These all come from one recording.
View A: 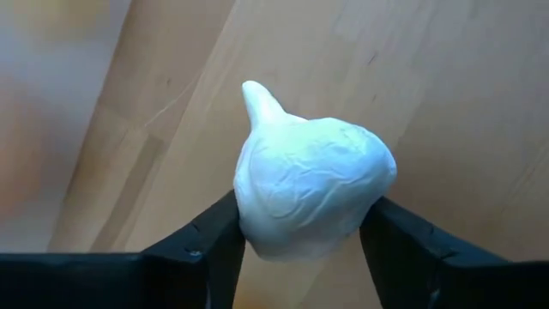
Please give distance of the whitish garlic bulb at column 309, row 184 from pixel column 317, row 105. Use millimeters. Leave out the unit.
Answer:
53
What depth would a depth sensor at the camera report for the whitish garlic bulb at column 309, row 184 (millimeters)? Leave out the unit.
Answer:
82
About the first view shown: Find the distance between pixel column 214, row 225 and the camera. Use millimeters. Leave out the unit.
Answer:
77
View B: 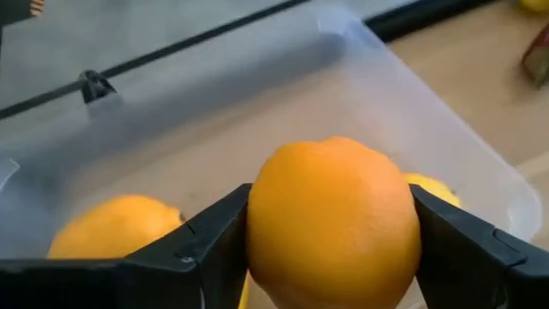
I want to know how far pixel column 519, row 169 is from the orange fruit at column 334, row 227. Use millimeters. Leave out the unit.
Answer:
203
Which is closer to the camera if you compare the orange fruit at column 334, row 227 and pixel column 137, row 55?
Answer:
orange fruit at column 334, row 227
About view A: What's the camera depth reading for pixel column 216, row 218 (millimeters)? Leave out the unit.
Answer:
81
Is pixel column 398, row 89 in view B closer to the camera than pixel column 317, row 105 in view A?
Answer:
No
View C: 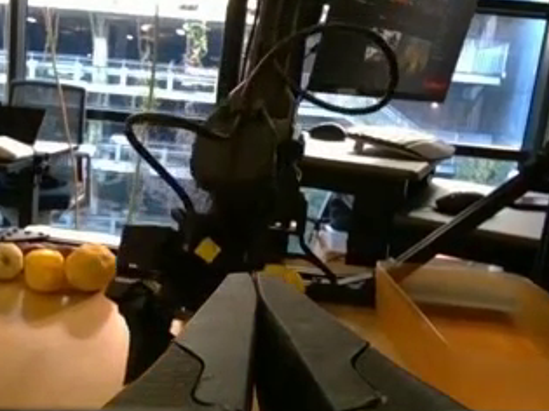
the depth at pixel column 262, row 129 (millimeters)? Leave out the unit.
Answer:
407
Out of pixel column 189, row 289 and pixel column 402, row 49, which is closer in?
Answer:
pixel column 189, row 289
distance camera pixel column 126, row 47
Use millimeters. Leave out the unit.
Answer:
3309
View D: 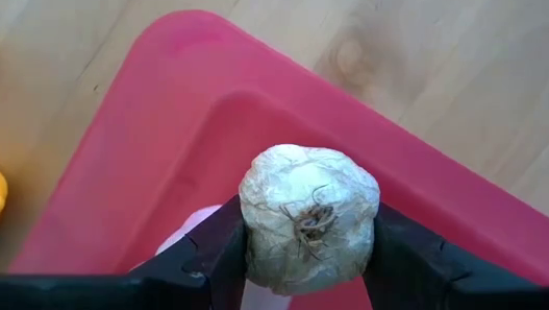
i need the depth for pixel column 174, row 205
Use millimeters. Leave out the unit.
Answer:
167
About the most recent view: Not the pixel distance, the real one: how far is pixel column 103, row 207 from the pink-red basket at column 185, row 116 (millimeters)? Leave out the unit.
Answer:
64
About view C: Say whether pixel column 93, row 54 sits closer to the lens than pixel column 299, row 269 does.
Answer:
No
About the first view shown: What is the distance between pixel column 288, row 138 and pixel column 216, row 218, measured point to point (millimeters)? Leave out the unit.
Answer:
33
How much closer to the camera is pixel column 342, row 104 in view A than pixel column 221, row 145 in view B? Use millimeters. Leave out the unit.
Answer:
134
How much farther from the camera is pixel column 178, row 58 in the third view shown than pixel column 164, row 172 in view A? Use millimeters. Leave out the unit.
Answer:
3197
